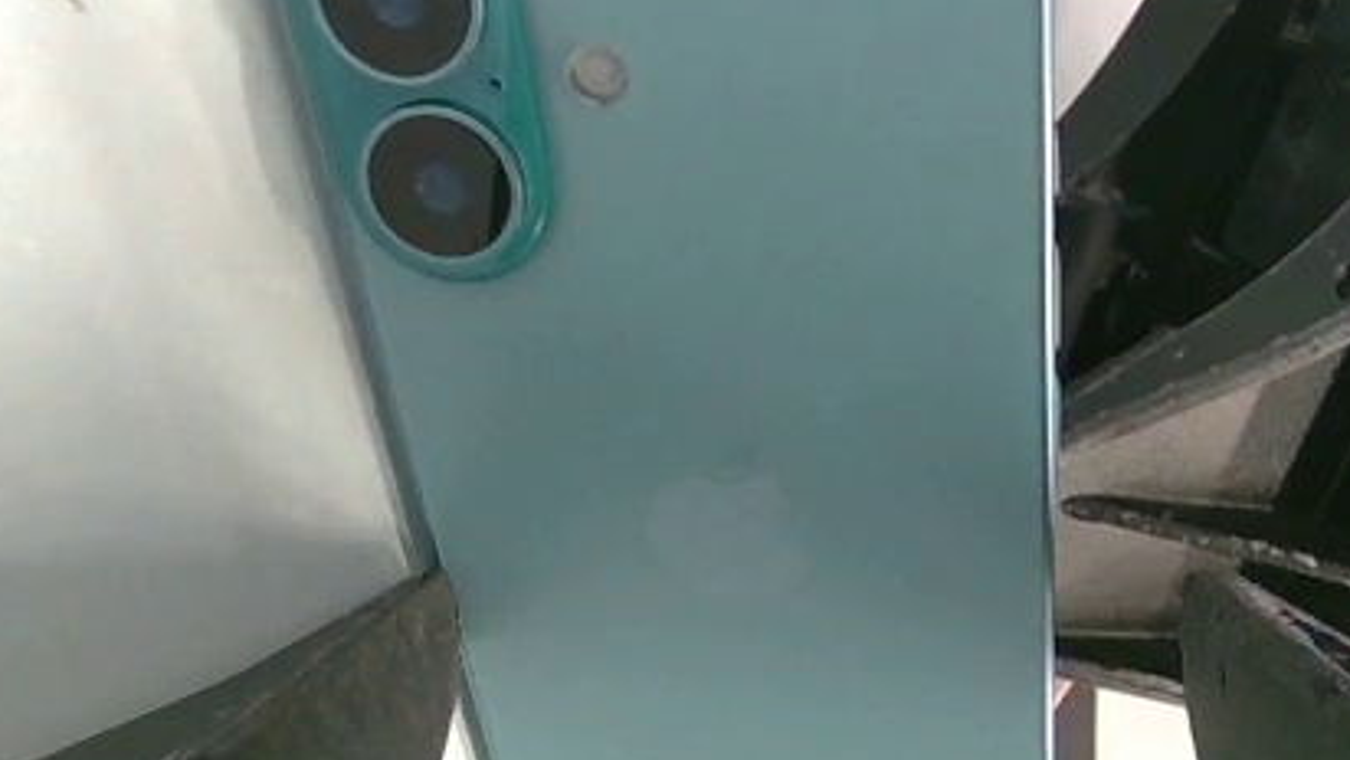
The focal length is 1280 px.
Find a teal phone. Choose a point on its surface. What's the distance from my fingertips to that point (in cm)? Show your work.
Where the fingertips would meet: pixel (811, 598), depth ~ 14.9 cm
Teal phone: pixel (673, 76), depth ~ 12.2 cm
Forward = object depth - fingertip depth = 12.2 - 14.9 = -2.7 cm
Right of the fingertips ~ -1.3 cm
Down from the fingertips ~ -5.3 cm
Straight-line distance = sqrt(forward**2 + right**2 + down**2) = sqrt((-2.7)**2 + (-1.3)**2 + (-5.3)**2) = 6.1 cm
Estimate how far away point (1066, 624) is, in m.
0.175
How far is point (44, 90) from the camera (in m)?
0.105
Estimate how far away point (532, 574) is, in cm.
14.8
